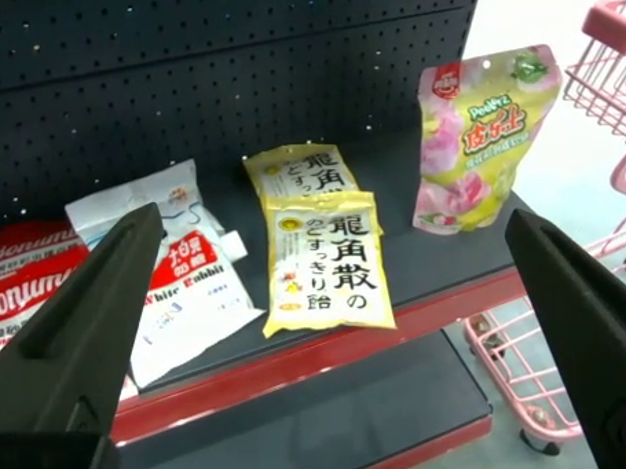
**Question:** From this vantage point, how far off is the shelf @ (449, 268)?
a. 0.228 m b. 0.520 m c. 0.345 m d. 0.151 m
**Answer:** b

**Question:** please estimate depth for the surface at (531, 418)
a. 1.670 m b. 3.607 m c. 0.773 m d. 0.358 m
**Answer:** c

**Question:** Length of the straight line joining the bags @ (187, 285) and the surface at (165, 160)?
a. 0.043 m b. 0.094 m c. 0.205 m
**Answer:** c

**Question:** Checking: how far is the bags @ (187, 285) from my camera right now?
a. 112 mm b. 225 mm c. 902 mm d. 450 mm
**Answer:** d

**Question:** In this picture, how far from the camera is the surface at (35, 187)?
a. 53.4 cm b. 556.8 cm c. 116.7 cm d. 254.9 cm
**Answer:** a

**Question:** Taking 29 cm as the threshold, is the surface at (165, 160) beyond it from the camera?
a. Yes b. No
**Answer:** a

